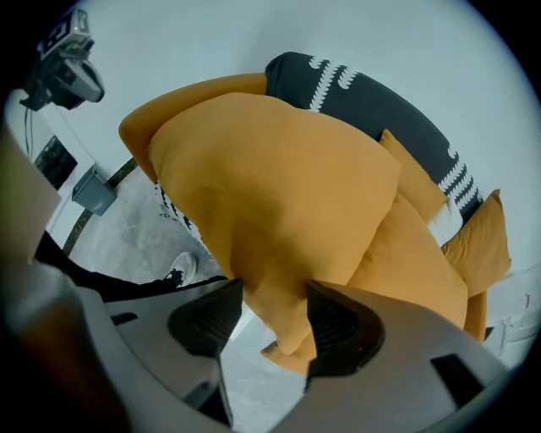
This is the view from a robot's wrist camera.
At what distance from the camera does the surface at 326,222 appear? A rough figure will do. 12 cm
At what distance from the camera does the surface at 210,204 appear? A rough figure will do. 13 cm
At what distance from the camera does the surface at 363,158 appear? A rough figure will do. 16 cm
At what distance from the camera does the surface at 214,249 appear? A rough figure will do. 13 cm
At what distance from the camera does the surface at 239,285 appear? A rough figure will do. 9 cm
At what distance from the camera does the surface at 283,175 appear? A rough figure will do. 13 cm
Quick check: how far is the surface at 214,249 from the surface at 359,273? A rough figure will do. 18 cm
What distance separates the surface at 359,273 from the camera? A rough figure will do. 14 cm
